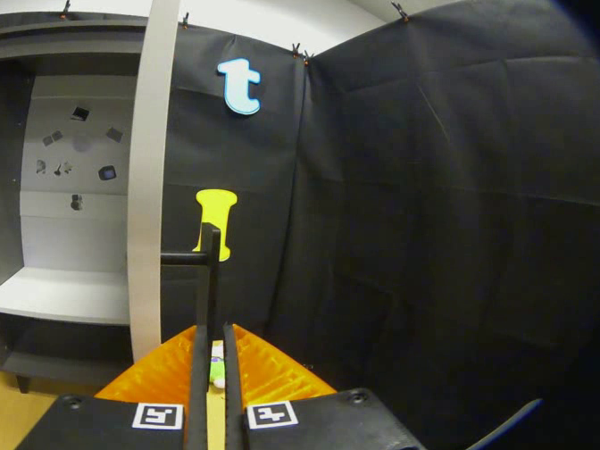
Input: Is the point at (432, 162) more distant from the camera than 1800 mm?
Output: Nope
Input: please estimate depth for the pale shelf at (55, 295)
Measure in mm.
Output: Somewhere near 410 mm.
Input: What's the straight distance from the point at (366, 280) over to the pale shelf at (55, 295), in mm?
Output: 890 mm
Input: checking depth order, the point at (366, 280) or the point at (129, 85) nearer the camera?
Output: Pretty sure it's the point at (129, 85).
